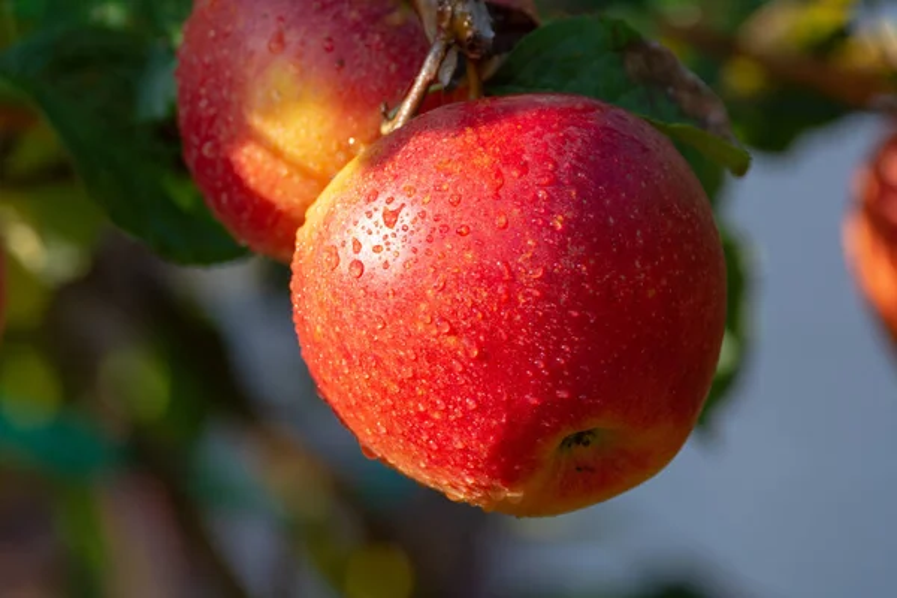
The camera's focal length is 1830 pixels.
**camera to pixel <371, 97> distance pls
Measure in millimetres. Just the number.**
336

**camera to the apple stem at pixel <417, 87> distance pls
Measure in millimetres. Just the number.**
319

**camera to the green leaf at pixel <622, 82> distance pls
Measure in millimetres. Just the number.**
347

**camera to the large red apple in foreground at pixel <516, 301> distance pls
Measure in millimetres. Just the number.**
301

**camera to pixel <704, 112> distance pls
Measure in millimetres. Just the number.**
346

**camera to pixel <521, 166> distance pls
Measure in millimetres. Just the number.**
307

